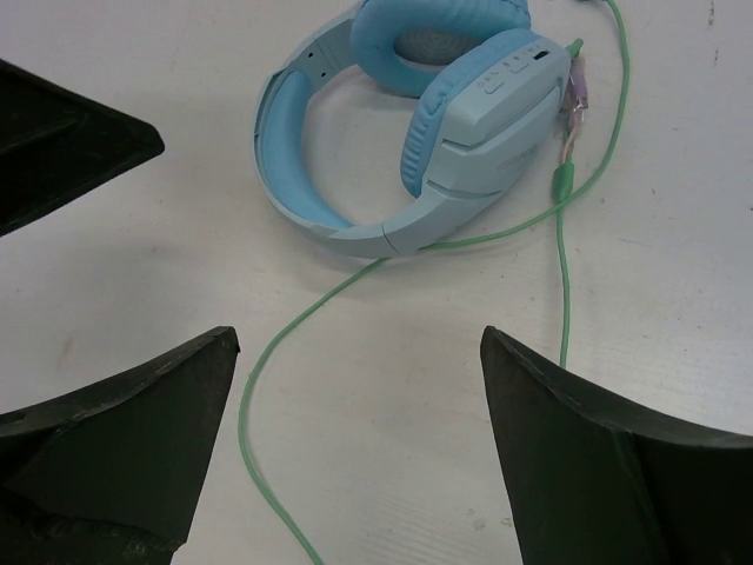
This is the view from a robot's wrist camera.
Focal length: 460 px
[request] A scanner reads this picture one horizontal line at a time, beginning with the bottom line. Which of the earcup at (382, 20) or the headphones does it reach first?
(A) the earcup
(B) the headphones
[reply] B
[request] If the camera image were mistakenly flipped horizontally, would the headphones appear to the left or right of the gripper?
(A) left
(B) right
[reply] A
